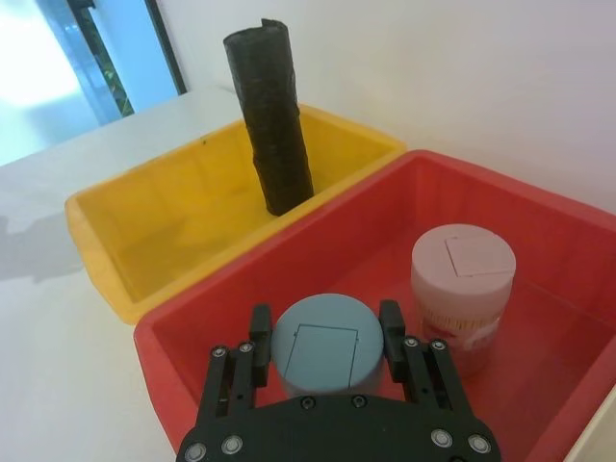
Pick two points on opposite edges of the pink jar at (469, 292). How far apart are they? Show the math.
Actual size ~ 4.6 cm
Opposite edges: (411, 278), (507, 302)
Size in the image = sqrt((507 - 411)**2 + (302 - 278)**2) = 99 px
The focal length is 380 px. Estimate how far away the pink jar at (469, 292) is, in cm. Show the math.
Depth = focal length * actual size / size in the image = 380 * 4.6 / 99 = 17.7 cm
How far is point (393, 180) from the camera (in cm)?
28.3
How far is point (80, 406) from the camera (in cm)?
25.3
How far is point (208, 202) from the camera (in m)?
0.39
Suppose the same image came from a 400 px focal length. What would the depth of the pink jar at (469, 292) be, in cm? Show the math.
Depth = focal length * actual size / size in the image = 400 * 4.6 / 99 = 18.6 cm
